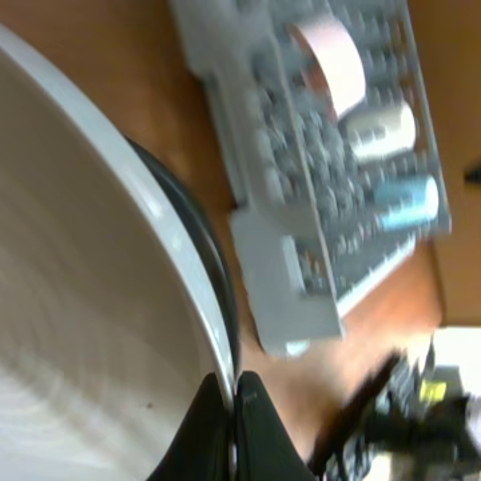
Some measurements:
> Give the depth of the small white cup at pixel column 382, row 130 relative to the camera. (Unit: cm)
63.2 cm, roughly.
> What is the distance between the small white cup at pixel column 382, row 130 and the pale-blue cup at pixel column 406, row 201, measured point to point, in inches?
I'd say 5.0 in.
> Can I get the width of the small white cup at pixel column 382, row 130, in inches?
Probably around 3.9 in.
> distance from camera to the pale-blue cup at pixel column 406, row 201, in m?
Roughly 0.689 m from the viewpoint.
